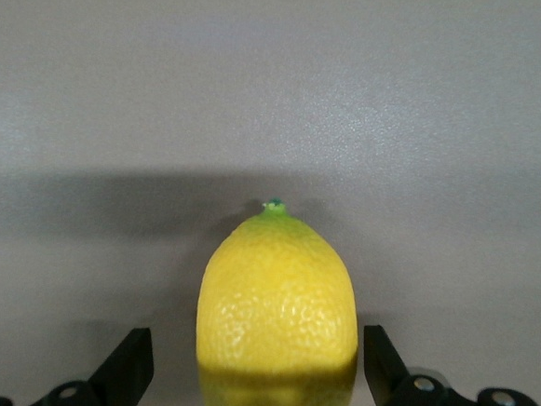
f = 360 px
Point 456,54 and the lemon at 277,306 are 0.14 m apart.
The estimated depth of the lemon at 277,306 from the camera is 0.11 m.
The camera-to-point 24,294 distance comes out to 0.17 m.
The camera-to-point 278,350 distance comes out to 0.11 m.
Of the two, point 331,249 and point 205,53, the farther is point 205,53.
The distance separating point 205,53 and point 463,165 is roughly 0.13 m.
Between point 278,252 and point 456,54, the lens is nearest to point 278,252.
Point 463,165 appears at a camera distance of 0.16 m.
